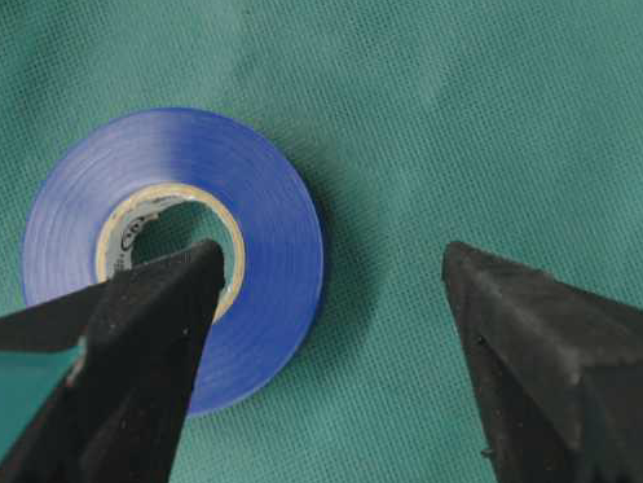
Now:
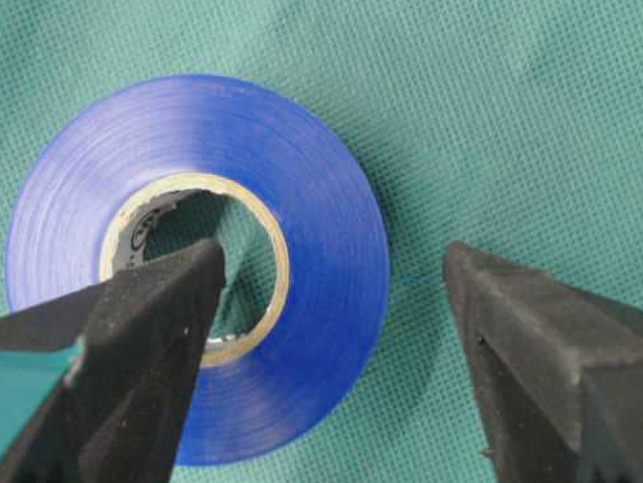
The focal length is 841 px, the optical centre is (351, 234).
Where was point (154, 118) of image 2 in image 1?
[139, 142]
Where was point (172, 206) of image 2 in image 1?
[155, 215]
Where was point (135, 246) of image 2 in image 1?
[124, 247]
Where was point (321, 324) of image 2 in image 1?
[270, 299]
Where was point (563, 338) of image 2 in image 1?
on the gripper
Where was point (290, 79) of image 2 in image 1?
[248, 113]
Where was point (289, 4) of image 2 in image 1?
[246, 55]
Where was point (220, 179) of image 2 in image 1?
[191, 188]
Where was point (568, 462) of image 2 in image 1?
on the gripper
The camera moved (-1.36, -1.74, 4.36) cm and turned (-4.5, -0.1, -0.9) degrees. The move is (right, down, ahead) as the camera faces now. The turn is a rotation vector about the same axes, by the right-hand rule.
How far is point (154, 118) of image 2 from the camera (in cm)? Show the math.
Same point in image 1: (139, 142)
Lens distortion: small
With the camera's turn undone = (139, 142) rotated by (4.5, 0.1, 0.9) degrees = (140, 71)
Parallax in y = 71 - 118 = -47 px
Pixels from centre = 71 - 234 = -163 px
Depth = (focal length × move down - pixels from centre × move ahead) / parallax = (841 × (-1.74) - (-163) × 4.36) / (-47) = (-1463.34 - (-710.68)) / (-47) = -752.66 / (-47) = 16.0 cm
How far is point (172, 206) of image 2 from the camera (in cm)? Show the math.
Same point in image 1: (155, 215)
Lens distortion: small
With the camera's turn undone = (155, 215) rotated by (4.5, 0.1, 0.9) degrees = (156, 146)
Parallax in y = 146 - 206 = -60 px
Pixels from centre = 146 - 234 = -88 px
Depth = (focal length × move down - pixels from centre × move ahead) / parallax = (841 × (-1.74) - (-88) × 4.36) / (-60) = (-1463.34 - (-383.68)) / (-60) = -1079.66 / (-60) = 18.0 cm
